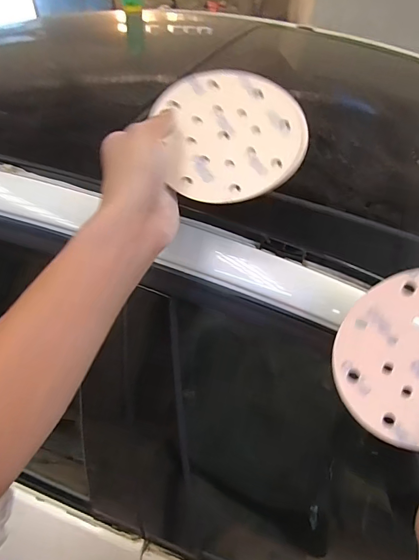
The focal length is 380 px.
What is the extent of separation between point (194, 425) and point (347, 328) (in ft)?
1.61

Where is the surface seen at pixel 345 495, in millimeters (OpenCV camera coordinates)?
(289, 456, 773)

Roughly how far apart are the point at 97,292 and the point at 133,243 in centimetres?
4.6

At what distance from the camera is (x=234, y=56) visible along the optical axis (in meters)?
0.97

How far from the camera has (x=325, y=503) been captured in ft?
2.50

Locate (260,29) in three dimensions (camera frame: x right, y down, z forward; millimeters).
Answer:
(149, -711, 1115)

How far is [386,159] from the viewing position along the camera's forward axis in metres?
0.58

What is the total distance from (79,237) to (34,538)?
2.271 ft

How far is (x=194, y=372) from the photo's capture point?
0.72m

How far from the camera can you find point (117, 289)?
29.3cm

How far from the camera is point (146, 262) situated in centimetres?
31.2

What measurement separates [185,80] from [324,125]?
312mm

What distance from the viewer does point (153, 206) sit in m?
0.31

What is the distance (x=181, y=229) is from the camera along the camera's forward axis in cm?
45.0

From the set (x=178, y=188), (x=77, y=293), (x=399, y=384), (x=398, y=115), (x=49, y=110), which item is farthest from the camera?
(x=49, y=110)

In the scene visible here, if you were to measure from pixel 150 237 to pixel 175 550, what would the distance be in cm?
52.0

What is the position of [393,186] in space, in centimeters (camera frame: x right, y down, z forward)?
(26.2, -13.1, 53.4)

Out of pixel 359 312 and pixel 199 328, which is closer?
pixel 359 312

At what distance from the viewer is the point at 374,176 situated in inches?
21.49

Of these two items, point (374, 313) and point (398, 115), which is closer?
point (374, 313)

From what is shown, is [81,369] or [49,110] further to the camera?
[49,110]

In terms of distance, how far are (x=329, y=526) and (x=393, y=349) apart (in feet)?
2.11

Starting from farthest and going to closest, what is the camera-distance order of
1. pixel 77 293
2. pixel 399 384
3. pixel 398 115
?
1. pixel 398 115
2. pixel 399 384
3. pixel 77 293
